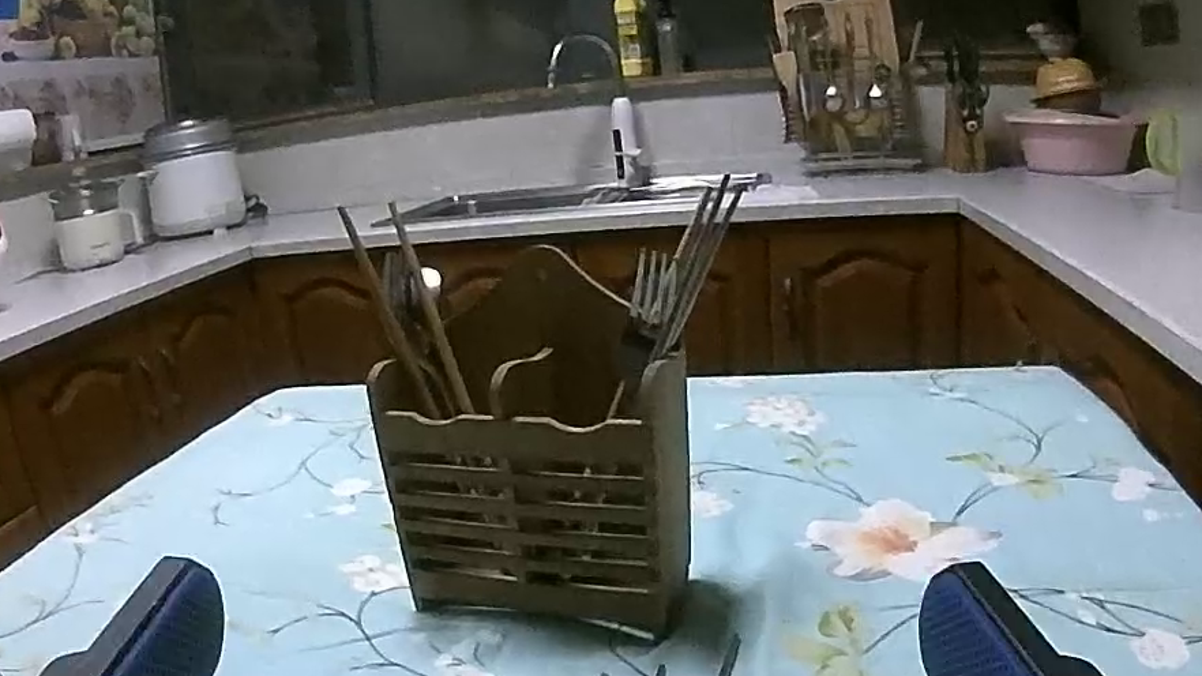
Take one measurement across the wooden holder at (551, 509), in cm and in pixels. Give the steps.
Actual size ≈ 18.9 cm
Edges: (528, 248), (528, 612)
Apparent size = 612 - 248 = 364 px
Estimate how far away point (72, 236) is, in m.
1.635
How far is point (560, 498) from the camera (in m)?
0.394
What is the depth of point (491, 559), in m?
0.415
